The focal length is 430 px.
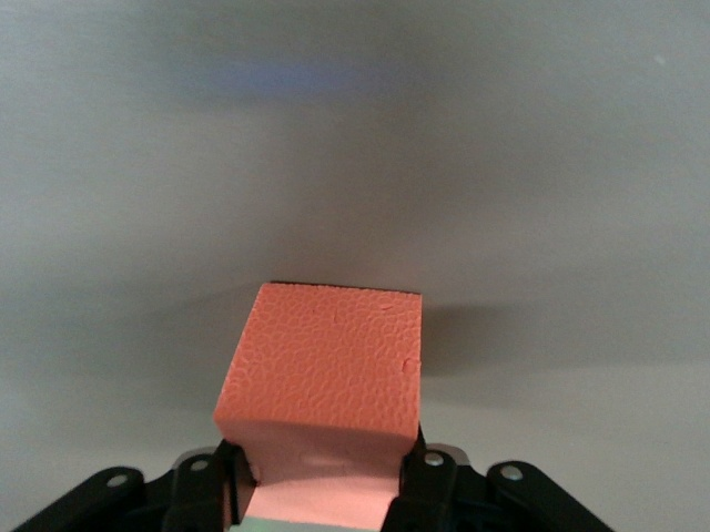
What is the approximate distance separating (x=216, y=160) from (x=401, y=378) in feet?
0.31

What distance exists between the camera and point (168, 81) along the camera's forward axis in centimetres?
13.1

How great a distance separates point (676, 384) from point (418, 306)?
0.404 feet

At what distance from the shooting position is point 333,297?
0.16 m

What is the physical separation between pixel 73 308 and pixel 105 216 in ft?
0.20

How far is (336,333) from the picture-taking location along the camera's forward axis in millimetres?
145

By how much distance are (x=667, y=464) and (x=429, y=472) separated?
0.18 metres

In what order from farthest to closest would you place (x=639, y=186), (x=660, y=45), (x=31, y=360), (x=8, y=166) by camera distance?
(x=31, y=360), (x=8, y=166), (x=639, y=186), (x=660, y=45)

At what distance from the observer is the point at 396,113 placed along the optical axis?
0.13m

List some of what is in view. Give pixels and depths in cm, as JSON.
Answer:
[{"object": "orange block", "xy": [325, 378], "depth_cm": 13.1}]

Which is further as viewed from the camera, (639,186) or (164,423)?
(164,423)

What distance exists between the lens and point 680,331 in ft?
0.54

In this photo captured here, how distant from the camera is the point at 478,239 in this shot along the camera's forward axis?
0.15 m

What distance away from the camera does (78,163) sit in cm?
15.2

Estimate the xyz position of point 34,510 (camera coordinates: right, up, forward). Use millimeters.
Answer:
(-262, -197, 346)

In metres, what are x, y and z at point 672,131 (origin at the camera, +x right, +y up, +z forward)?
(0.091, 0.039, 0.123)

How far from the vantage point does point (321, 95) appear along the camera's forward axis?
0.13 metres

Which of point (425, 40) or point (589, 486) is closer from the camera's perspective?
point (425, 40)
